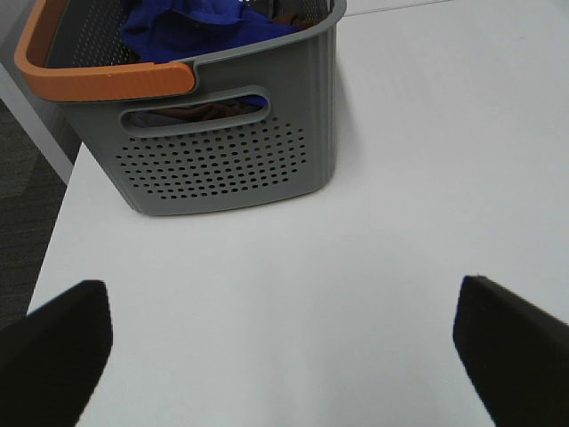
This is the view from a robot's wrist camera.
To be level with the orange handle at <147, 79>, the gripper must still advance 22.0 cm.
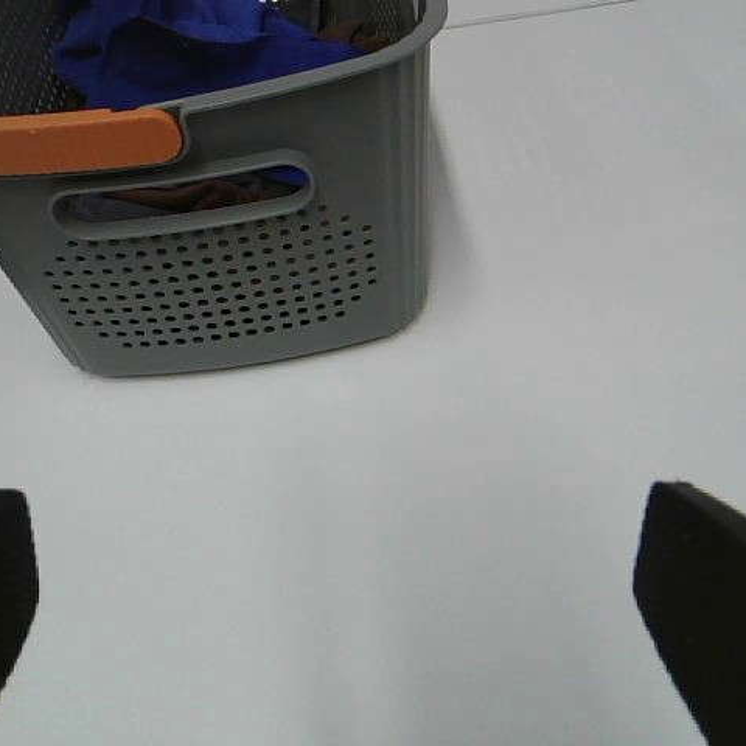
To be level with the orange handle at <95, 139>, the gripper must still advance 22.0 cm.
